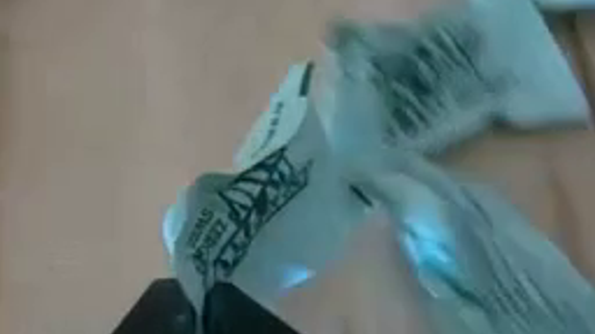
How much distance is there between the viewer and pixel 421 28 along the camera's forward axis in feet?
0.519

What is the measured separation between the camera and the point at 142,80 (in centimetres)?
15.8

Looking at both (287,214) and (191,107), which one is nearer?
(287,214)

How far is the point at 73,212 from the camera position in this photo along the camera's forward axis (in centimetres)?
13.9

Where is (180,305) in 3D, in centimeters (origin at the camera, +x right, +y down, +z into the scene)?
(-1.5, 1.8, 9.6)

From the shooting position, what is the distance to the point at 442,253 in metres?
0.133

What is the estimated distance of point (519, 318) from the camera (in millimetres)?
129

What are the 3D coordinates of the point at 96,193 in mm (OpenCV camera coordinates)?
(-39, 5, 142)

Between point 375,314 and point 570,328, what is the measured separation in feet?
0.097

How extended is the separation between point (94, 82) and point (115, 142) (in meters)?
0.017

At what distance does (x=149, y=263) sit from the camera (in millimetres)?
135

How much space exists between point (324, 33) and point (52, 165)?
0.065 metres

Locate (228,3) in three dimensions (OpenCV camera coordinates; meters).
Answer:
(-0.016, -0.037, 0.171)

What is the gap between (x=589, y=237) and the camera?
14.5cm

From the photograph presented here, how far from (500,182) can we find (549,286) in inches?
0.95

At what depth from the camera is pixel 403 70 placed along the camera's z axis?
0.151 meters

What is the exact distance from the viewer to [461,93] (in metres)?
0.154

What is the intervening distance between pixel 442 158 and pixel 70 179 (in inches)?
2.79

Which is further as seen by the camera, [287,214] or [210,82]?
[210,82]

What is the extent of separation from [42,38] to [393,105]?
77 mm
